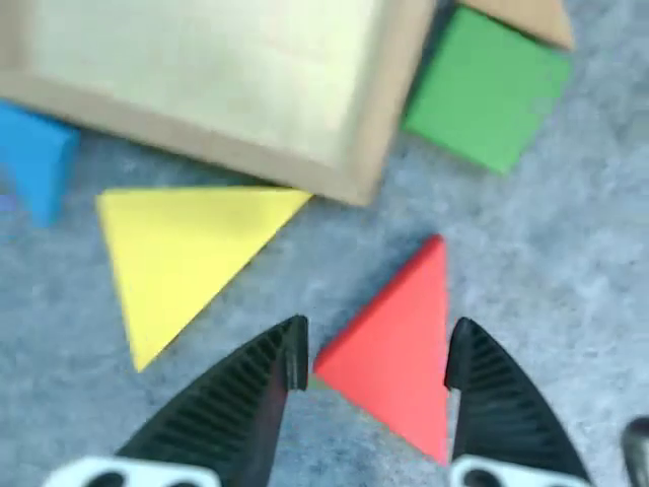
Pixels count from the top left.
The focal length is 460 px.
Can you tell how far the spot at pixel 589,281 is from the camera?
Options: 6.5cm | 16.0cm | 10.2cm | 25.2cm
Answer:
16.0cm
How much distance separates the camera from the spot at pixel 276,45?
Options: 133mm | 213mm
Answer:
133mm
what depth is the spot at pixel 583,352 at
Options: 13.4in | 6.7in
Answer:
6.7in
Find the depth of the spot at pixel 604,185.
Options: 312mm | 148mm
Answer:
148mm
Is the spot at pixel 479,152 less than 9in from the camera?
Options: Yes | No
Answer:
Yes
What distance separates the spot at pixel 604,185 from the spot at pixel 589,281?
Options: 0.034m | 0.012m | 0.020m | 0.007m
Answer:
0.034m
